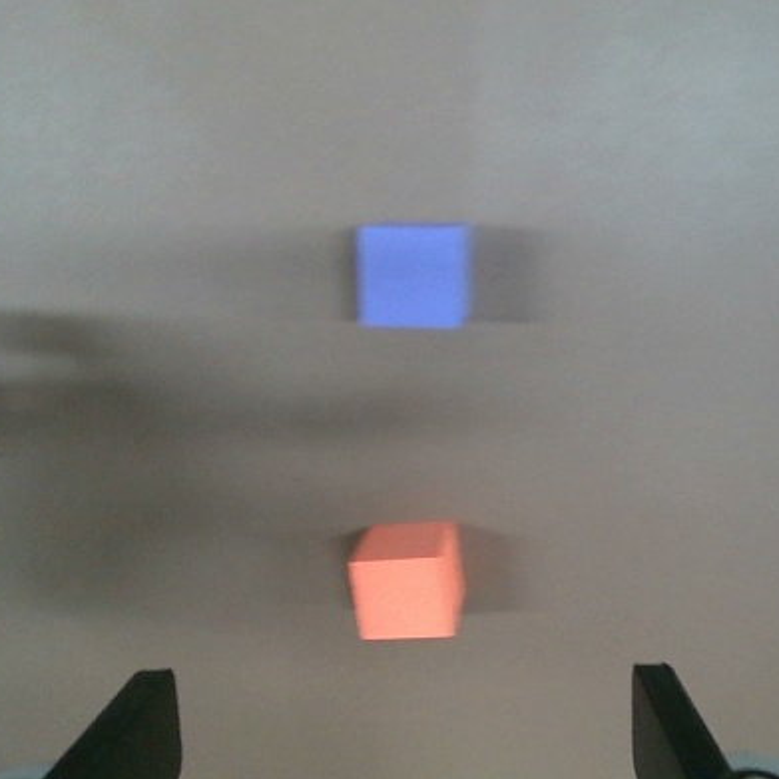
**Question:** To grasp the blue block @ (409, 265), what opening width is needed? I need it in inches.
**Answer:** The blue block @ (409, 265) measures 2.6 in across.

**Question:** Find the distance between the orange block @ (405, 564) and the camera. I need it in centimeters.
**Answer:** In camera coordinates, the orange block @ (405, 564) has a depth of 51.3 cm.

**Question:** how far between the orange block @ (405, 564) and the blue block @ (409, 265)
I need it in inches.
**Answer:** Between the orange block @ (405, 564) and the blue block @ (409, 265), the distance is 7.8 in.

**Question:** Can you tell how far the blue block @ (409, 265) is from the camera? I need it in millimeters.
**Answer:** In camera coordinates, the blue block @ (409, 265) has a depth of 449 mm.

